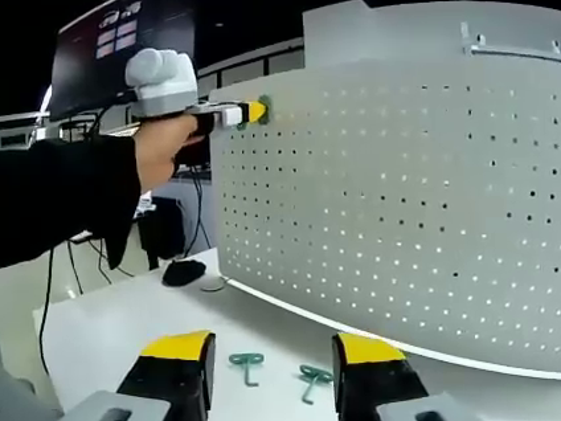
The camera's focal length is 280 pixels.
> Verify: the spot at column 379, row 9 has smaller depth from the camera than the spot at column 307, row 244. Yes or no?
No.
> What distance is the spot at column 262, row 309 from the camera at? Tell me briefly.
The distance from the camera to the spot at column 262, row 309 is 0.454 meters.
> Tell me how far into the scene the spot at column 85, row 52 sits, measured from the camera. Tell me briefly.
The camera is separated from the spot at column 85, row 52 by 0.600 meters.
